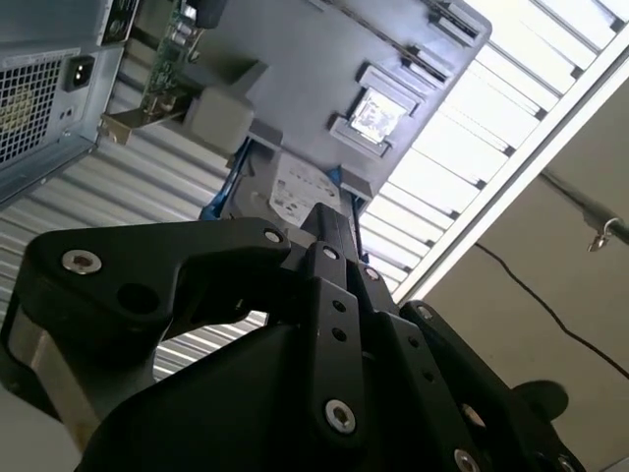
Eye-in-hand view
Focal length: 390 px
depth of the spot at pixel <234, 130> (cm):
20.9
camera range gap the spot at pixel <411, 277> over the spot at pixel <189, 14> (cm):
20.0
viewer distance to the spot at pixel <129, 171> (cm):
37.4
